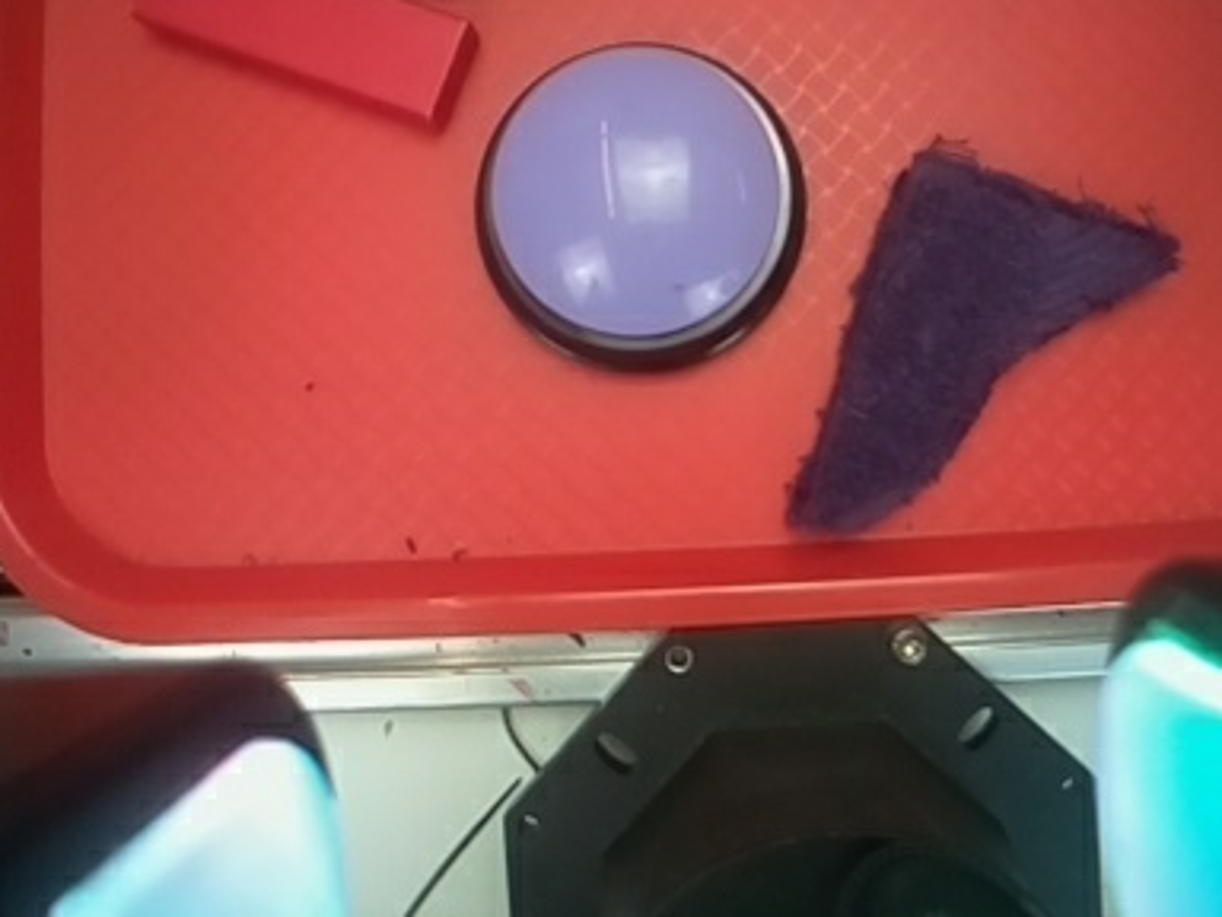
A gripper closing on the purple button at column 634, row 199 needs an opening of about 3.0 inches.
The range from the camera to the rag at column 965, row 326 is 10.9 inches.
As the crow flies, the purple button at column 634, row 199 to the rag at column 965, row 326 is 3.7 inches.
